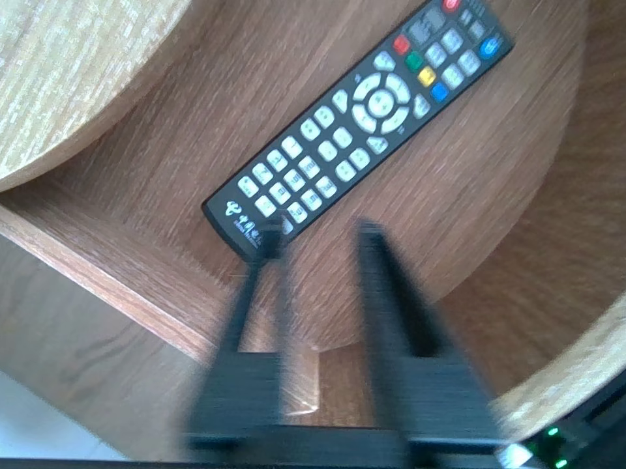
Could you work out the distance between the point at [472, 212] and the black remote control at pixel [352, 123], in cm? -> 9.4
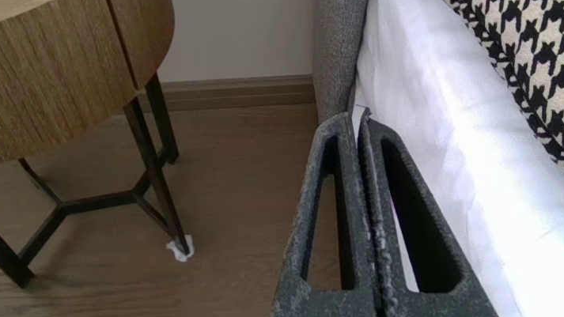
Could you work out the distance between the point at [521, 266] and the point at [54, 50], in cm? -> 39.0
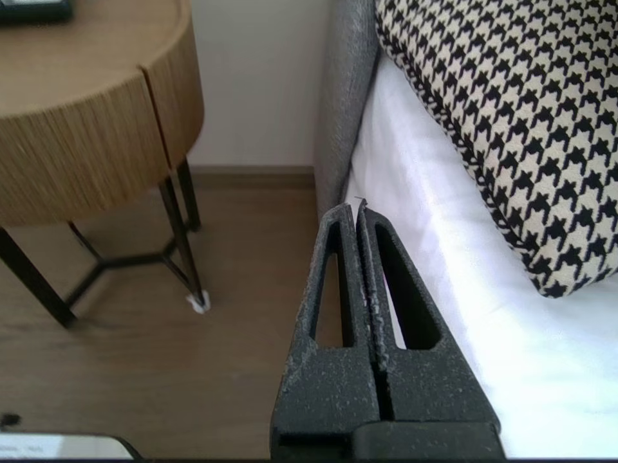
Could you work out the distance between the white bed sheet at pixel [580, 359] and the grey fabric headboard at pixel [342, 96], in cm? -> 41.4
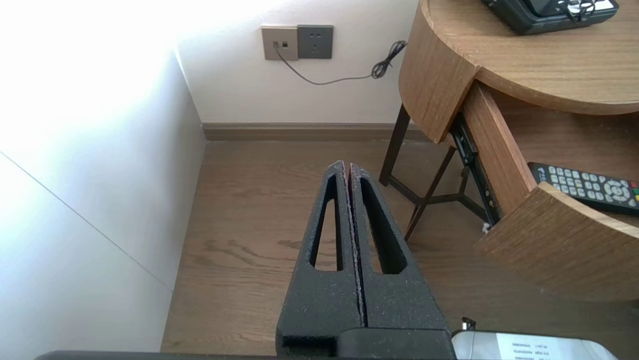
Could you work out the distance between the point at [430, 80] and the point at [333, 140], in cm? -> 62.2
